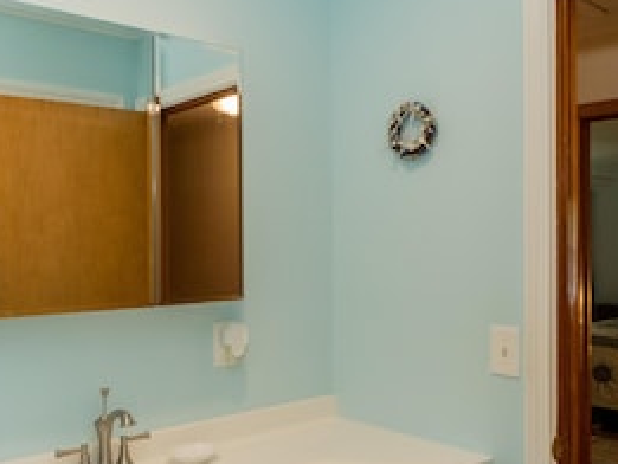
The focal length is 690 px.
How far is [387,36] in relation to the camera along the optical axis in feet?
6.51

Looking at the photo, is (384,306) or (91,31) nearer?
(91,31)

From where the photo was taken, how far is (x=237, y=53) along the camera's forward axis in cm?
182

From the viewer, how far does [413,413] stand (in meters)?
1.93

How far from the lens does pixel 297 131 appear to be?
204 centimetres

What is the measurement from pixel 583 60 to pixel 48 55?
254 cm

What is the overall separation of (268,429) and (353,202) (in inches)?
27.6

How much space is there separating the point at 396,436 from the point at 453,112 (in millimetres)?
890

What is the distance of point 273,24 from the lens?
1982mm

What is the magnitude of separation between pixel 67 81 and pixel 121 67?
0.14 m

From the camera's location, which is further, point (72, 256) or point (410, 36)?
point (410, 36)

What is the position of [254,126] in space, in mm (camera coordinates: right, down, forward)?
(-159, -298, 1933)

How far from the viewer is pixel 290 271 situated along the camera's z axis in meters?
2.03

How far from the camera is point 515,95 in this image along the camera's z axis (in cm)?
172

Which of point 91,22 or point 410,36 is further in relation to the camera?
point 410,36

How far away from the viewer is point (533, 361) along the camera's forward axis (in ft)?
5.49

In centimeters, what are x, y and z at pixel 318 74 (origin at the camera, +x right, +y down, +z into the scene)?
(2, -48, 210)

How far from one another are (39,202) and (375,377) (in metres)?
1.08

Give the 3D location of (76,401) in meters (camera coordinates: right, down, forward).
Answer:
(-0.54, 0.39, 1.58)

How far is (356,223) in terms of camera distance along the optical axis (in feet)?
6.80

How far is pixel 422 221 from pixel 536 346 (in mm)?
437
